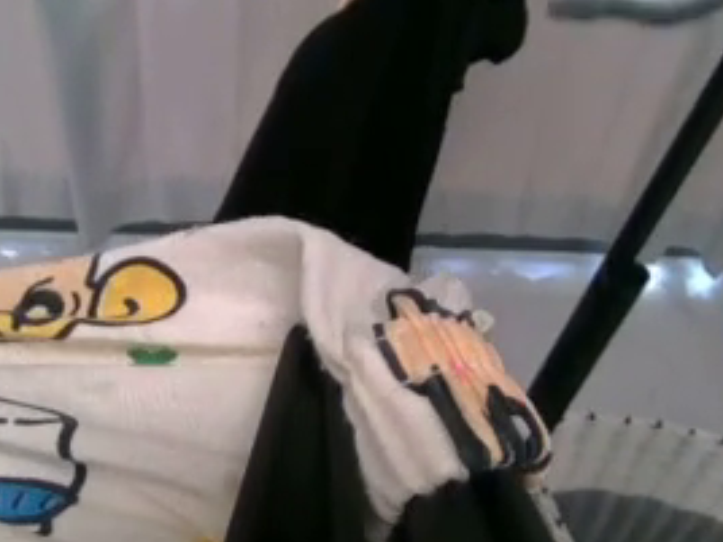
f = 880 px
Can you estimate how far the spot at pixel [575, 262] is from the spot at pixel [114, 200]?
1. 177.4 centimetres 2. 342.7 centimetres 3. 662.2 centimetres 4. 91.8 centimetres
4. 91.8 centimetres
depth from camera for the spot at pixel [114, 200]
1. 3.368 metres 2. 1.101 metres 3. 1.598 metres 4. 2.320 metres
3. 1.598 metres
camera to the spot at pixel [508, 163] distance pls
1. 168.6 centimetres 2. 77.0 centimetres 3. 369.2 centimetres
1. 168.6 centimetres
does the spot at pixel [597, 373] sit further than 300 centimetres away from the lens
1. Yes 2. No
2. No
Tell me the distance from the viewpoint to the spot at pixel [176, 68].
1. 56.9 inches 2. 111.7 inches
1. 56.9 inches
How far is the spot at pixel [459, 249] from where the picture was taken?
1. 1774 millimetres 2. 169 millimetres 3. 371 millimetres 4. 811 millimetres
1. 1774 millimetres
